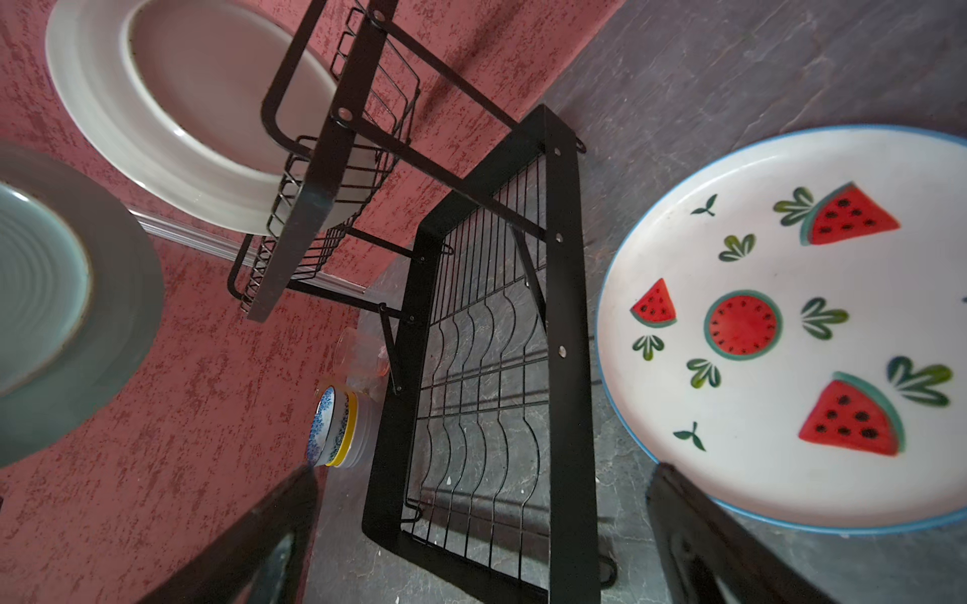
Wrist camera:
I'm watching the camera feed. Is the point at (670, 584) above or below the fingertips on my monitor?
below
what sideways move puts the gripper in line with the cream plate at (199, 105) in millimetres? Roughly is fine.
left 175
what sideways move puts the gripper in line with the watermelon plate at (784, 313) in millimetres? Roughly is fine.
right 176
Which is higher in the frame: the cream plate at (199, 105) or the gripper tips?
the cream plate at (199, 105)
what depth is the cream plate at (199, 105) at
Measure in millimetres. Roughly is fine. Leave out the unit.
217
